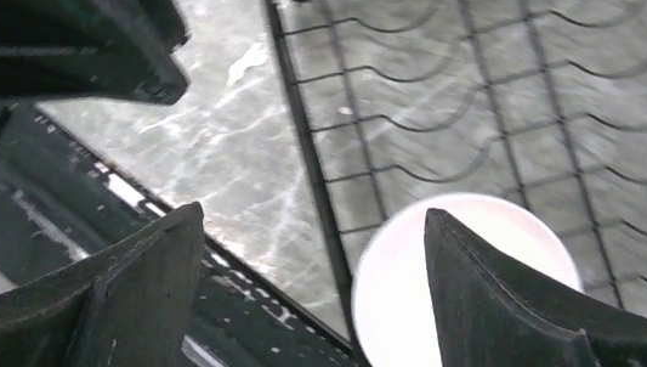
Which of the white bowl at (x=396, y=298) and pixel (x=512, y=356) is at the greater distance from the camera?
the white bowl at (x=396, y=298)

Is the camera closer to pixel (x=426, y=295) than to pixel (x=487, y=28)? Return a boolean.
true

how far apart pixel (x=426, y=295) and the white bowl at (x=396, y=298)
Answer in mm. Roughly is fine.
16 millimeters

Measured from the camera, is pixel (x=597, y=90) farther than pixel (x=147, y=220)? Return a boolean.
false

